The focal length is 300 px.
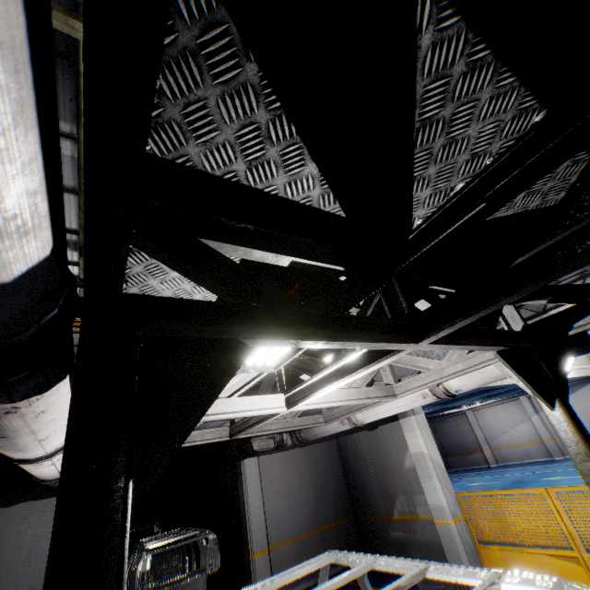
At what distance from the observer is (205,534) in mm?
7328

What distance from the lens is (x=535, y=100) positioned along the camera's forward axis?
1.55 meters

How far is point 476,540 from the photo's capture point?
659 cm

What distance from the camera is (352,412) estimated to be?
17.6 feet

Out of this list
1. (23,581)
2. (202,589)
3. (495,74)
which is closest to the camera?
(495,74)

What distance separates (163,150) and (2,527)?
8607mm

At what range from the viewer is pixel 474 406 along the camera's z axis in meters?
20.1

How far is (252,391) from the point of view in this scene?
220 inches

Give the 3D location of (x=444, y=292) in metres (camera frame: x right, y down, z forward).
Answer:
(1.50, -0.02, 2.96)

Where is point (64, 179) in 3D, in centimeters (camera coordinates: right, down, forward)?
(-511, -256, 653)

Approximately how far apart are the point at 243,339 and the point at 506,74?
179 centimetres

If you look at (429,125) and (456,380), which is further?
(456,380)

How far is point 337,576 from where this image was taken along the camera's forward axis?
9.13 ft

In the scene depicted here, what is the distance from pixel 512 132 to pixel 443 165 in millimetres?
381

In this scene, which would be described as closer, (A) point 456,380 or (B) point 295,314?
(B) point 295,314

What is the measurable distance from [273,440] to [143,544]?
447cm

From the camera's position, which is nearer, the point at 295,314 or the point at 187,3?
the point at 187,3

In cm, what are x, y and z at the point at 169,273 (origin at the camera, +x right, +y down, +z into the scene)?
(-93, -16, 218)

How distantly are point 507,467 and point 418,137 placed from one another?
24.8 meters

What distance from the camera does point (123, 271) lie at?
86cm

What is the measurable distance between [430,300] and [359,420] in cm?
366

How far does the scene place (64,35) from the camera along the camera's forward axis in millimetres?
4582

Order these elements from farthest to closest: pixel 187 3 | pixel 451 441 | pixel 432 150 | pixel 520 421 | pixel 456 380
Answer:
1. pixel 451 441
2. pixel 520 421
3. pixel 456 380
4. pixel 432 150
5. pixel 187 3
